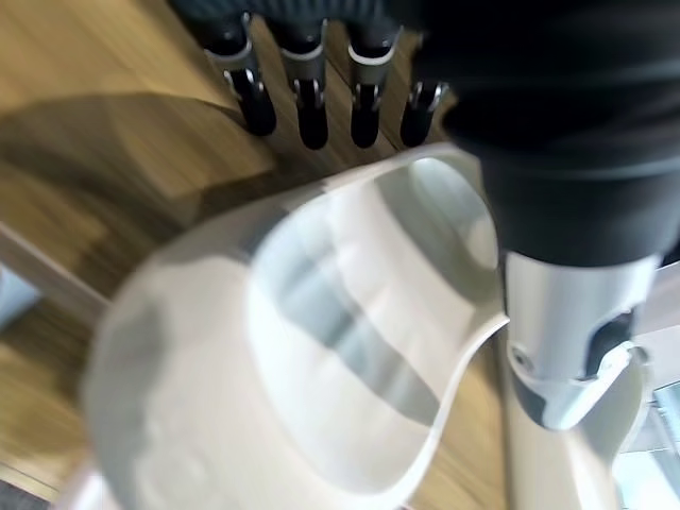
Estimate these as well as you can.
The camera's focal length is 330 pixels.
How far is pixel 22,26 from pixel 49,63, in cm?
1.4
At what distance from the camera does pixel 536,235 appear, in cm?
6.5
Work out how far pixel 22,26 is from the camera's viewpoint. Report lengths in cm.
10.5
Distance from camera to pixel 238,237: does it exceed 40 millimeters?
yes
